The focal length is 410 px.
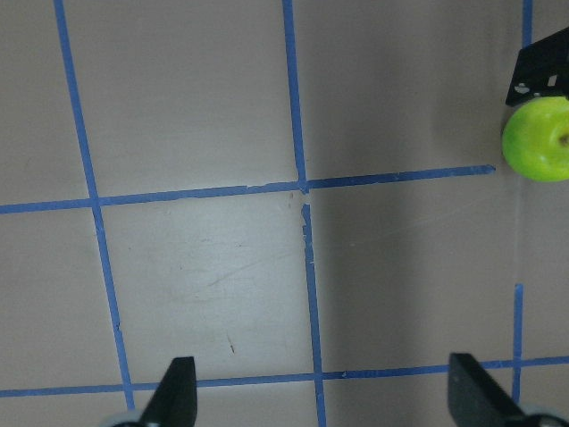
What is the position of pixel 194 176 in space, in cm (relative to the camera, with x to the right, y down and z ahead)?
(-10.0, -4.1, 46.2)

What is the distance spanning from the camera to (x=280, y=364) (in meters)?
0.51

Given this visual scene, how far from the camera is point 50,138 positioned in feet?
1.50

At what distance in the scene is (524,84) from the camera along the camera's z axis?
30.8cm

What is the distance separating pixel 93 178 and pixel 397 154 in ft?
1.11

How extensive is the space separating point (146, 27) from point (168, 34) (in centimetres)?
2.4

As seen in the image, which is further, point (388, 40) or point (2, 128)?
point (2, 128)

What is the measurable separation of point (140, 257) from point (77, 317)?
0.11 metres

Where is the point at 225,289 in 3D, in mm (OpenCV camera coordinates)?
(-70, 90, 489)

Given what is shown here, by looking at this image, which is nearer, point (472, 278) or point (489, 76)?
point (489, 76)

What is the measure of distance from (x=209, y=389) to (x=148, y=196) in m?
0.25

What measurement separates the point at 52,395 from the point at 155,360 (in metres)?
0.15

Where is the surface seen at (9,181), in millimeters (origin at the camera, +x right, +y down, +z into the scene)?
(-311, -36, 470)

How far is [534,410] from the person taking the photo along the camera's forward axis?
0.51 meters

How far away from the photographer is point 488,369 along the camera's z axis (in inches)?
19.63

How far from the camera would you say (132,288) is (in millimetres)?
493

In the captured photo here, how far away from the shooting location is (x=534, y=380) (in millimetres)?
500

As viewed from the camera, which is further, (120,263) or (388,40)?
(120,263)

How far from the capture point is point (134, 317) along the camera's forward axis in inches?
19.70

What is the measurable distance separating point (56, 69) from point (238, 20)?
0.658ft

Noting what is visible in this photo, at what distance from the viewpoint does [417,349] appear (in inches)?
19.56
